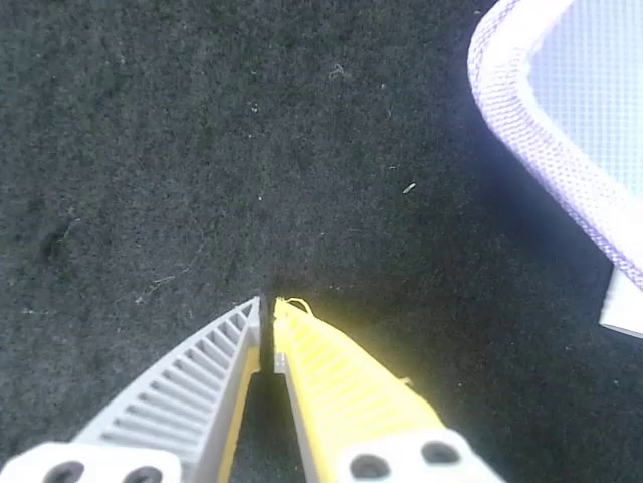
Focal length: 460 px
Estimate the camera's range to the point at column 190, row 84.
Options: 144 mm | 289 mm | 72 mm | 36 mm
144 mm
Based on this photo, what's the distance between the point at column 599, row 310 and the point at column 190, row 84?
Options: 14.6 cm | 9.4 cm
14.6 cm
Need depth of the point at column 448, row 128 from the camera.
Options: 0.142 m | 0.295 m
0.142 m
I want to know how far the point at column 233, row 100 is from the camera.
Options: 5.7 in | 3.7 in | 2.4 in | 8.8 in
5.7 in
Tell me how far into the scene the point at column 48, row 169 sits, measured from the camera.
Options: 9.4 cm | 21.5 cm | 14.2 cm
14.2 cm
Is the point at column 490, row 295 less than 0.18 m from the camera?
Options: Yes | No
Yes
